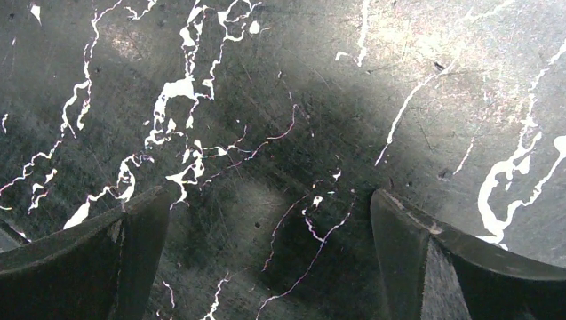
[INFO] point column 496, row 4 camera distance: 133 millimetres
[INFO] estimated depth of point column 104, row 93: 168 millimetres
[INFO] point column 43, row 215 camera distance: 186 millimetres
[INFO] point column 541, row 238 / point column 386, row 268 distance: 67 millimetres
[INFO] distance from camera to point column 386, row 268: 127 millimetres
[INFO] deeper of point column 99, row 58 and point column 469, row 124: point column 99, row 58
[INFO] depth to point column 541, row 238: 145 millimetres
